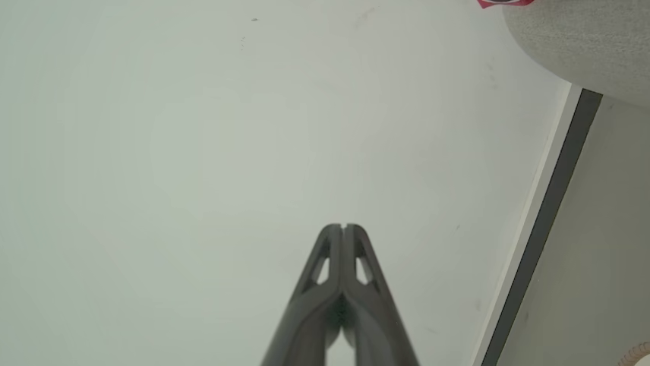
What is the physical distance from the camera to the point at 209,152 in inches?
25.69

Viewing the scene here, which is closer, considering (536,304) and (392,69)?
(392,69)

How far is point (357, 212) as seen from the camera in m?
0.70

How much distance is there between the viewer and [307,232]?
2.341 ft

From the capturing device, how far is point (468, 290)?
773mm

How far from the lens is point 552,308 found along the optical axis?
2.268ft

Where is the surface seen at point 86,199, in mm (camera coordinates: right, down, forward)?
(-434, 31, 683)

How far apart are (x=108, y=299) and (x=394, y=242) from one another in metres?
0.60

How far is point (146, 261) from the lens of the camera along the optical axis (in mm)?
736

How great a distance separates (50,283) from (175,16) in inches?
23.25

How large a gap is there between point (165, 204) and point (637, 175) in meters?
0.79

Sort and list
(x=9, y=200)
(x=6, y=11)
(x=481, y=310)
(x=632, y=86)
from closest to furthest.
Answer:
(x=632, y=86)
(x=6, y=11)
(x=9, y=200)
(x=481, y=310)

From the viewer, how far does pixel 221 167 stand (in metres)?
0.66

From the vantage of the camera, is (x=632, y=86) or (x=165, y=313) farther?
(x=165, y=313)

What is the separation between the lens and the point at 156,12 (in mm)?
570

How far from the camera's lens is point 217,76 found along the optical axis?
1.985ft

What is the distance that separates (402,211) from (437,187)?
0.08 meters

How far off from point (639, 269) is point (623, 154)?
184 millimetres

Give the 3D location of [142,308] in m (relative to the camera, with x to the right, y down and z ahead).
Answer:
(-0.393, 0.268, 0.780)

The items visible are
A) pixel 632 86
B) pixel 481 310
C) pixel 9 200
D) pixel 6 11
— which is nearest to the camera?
pixel 632 86

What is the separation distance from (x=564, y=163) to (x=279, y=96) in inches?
20.64

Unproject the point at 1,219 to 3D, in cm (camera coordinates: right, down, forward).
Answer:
(-60.3, 6.9, 69.3)
